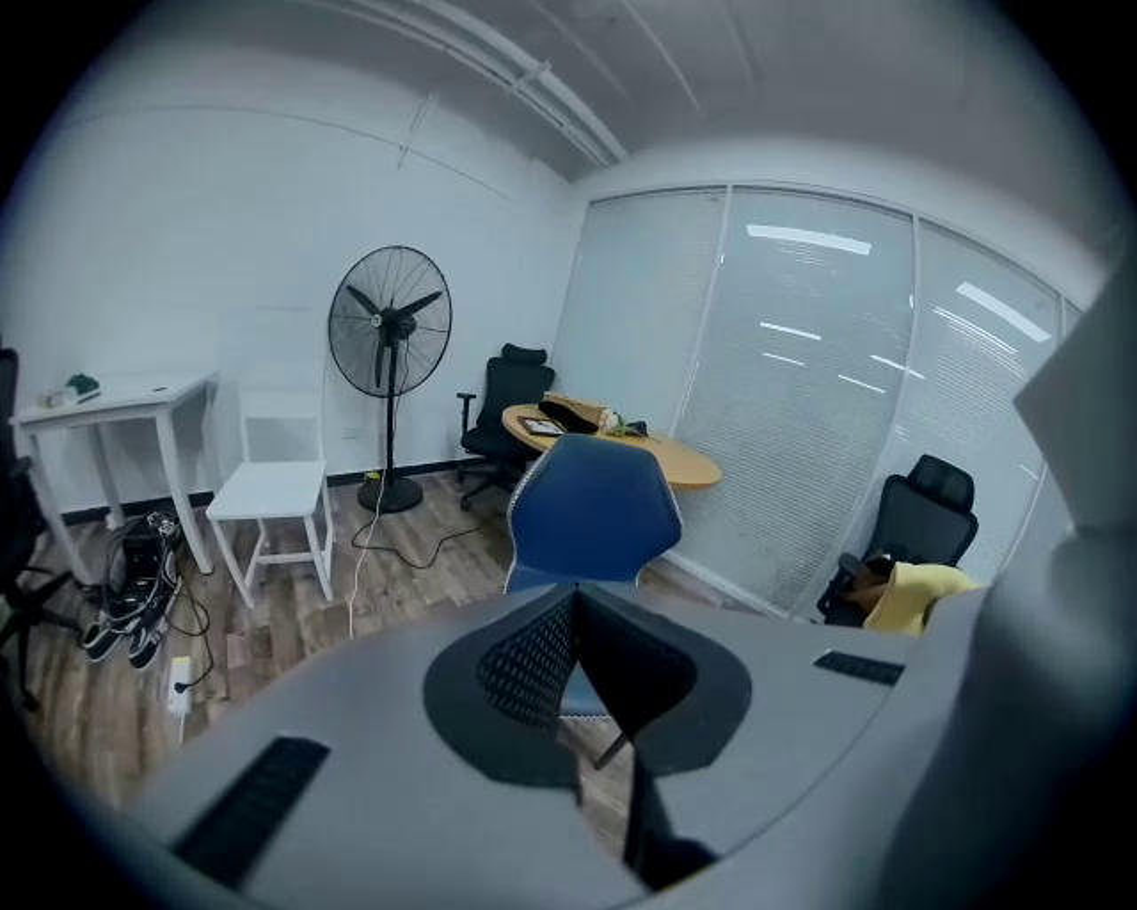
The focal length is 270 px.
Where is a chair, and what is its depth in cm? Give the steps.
Location: (594, 514)
Edge pixels: (508, 516), (676, 502)
Apparent size = sqrt((676 - 508)^2 + (516 - 502)^2) = 169 px
Actual size: about 43.6 cm
Distance = focal length * actual size / apparent size = 270 * 43.6 / 169 = 69.7 cm
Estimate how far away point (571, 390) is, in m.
1.991
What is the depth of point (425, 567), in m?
1.083
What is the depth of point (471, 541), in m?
1.349
